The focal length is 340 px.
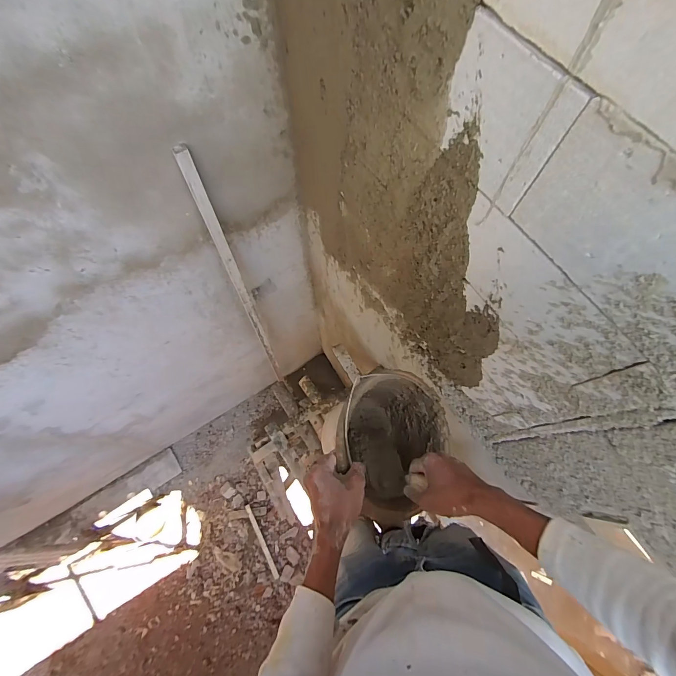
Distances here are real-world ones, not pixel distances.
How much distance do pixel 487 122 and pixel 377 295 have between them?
83.6 cm

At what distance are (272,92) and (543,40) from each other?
90.2 cm

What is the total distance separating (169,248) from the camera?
52.63 inches

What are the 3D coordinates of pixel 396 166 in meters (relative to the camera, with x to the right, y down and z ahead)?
(0.135, -0.396, 0.772)

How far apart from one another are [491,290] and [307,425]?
1128 millimetres

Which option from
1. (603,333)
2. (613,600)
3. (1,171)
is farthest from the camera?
(1,171)

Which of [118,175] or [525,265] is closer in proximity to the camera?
[525,265]

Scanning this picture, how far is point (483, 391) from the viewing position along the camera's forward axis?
99.6 centimetres

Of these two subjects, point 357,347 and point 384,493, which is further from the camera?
point 357,347

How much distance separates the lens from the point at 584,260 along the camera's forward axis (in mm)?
498

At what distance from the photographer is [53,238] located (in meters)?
1.05

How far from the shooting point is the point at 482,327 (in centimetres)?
81.6

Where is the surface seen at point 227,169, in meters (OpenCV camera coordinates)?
(-0.392, -0.597, 1.189)

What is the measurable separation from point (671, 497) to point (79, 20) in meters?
1.48

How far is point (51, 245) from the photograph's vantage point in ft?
3.50

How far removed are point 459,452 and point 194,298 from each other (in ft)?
4.67

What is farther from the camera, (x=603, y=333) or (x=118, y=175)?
(x=118, y=175)

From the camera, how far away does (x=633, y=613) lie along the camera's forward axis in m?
0.35

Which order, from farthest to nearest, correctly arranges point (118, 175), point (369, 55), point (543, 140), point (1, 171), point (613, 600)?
point (118, 175) > point (1, 171) > point (369, 55) > point (543, 140) > point (613, 600)

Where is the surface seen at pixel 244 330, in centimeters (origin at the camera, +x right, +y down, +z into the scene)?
(-61.6, -4.7, 221.7)

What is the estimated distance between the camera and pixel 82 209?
1031 millimetres

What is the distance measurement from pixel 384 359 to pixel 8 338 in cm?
154.5

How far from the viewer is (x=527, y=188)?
51.5cm
